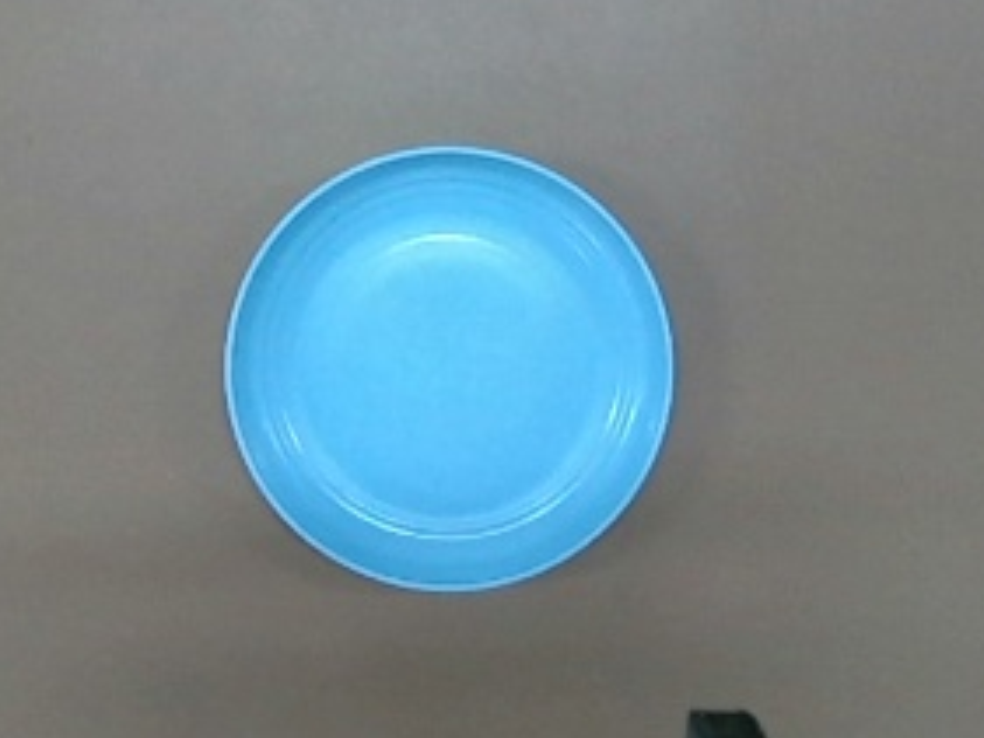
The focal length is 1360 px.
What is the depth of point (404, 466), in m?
0.614
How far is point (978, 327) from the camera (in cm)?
61.2
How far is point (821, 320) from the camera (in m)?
0.615
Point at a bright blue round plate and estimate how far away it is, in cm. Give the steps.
Location: (446, 351)
Opposite edges: (225, 369), (670, 369)
Apparent span = 670 - 225 = 445 px
Physical span ≈ 19.6 cm
Depth = focal length * physical span / apparent span = 1360 * 19.6 / 445 = 59.9 cm
